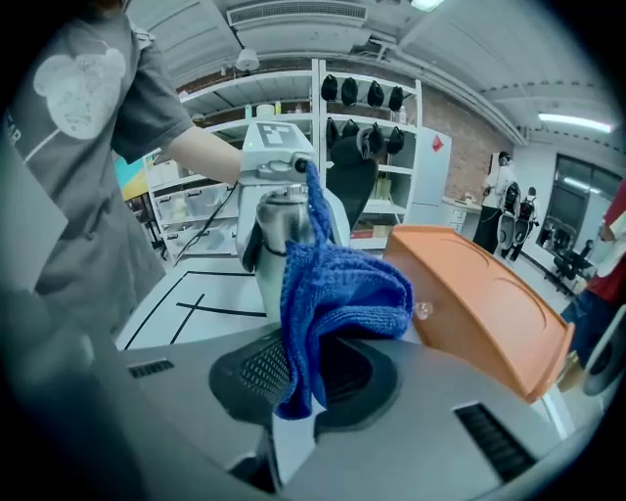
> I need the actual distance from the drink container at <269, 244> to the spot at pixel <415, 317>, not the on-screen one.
18.1 cm.
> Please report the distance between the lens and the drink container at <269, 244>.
10.3 cm.
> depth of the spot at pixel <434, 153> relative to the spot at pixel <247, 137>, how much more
101.7 cm.
